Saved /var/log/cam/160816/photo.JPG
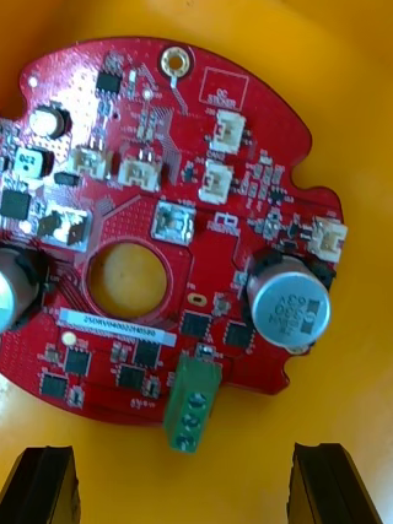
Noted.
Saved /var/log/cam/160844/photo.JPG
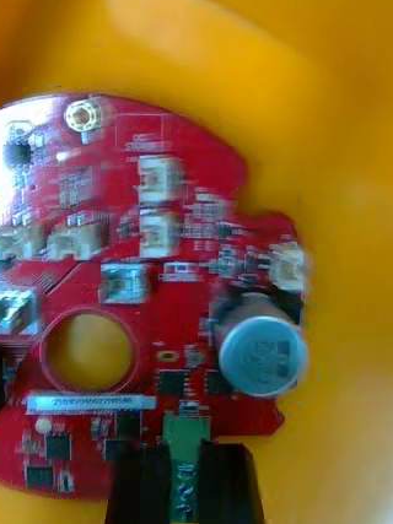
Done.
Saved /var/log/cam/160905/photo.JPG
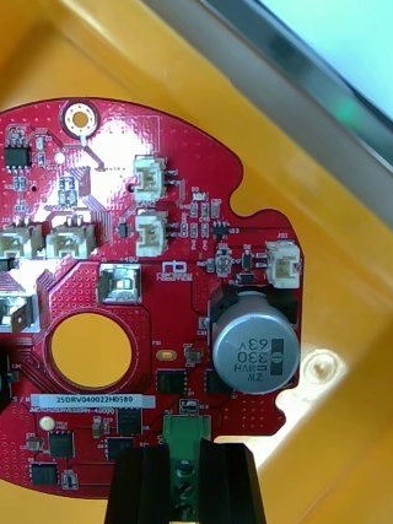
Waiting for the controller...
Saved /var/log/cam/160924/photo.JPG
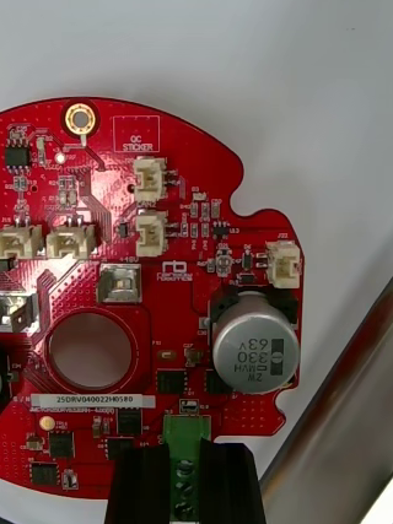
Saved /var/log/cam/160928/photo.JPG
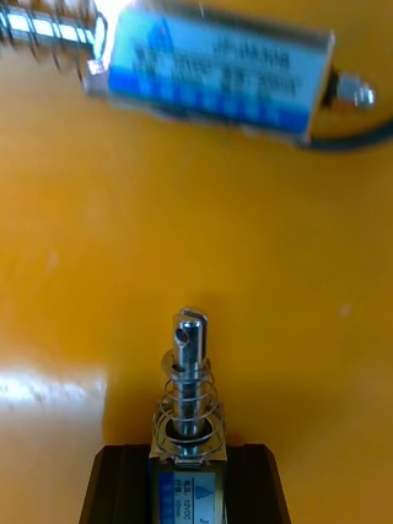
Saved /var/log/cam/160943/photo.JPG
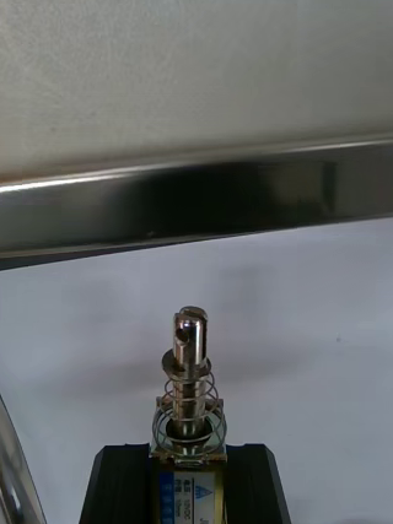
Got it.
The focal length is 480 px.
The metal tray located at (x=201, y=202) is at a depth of 2.7 inches.
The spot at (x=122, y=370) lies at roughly 4.5 inches from the camera.
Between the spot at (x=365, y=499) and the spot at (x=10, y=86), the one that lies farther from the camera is the spot at (x=365, y=499).
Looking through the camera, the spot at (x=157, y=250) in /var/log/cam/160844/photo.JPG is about 4.0 inches away.
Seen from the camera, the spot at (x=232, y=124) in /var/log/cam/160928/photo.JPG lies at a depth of 2.4 inches.
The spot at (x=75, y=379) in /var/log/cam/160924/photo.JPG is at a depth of 4.4 inches.
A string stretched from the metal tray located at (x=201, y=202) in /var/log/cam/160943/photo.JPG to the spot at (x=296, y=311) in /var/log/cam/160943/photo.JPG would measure 2.0 inches.
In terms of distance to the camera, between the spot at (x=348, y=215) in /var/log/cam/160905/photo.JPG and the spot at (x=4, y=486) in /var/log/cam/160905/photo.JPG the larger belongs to the spot at (x=4, y=486) in /var/log/cam/160905/photo.JPG.
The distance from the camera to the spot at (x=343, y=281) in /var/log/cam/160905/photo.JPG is 9.7 inches.
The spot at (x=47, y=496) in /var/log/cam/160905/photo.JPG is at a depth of 10.1 inches.
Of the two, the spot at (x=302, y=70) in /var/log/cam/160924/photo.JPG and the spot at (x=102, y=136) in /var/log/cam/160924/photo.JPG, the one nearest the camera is the spot at (x=102, y=136) in /var/log/cam/160924/photo.JPG.
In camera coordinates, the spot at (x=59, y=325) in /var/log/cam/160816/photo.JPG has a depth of 4.5 inches.
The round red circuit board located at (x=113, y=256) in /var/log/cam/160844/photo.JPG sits 4.0 inches from the camera.
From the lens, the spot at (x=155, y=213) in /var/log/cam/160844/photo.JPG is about 3.9 inches away.
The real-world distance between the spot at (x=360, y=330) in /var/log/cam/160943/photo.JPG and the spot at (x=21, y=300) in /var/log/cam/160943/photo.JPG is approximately 3.0 inches.
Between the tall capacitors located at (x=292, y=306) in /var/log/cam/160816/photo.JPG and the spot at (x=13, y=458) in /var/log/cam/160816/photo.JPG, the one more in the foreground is the tall capacitors located at (x=292, y=306) in /var/log/cam/160816/photo.JPG.
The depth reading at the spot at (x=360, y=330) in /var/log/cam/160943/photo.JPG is 4.5 inches.
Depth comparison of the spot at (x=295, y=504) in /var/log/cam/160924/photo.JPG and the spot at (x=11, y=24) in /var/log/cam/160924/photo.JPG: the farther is the spot at (x=295, y=504) in /var/log/cam/160924/photo.JPG.
